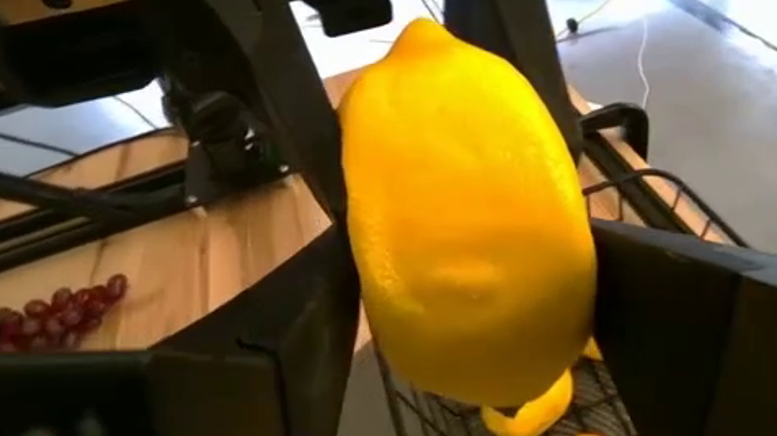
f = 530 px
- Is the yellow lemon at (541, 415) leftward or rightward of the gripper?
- Right.
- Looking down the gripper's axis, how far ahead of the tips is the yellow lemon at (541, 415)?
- 15.7 centimeters.
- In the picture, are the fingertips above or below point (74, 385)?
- Above.
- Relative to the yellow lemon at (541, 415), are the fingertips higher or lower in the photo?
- Higher.
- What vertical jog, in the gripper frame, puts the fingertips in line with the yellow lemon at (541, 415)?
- 21.9 centimeters down.
